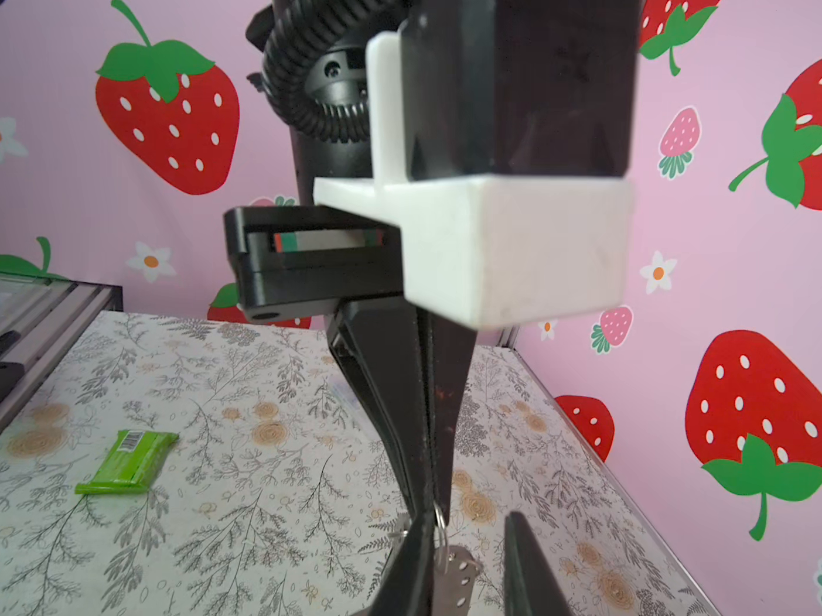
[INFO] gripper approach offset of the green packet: 21.7 cm
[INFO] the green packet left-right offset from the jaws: Left 31.8 cm
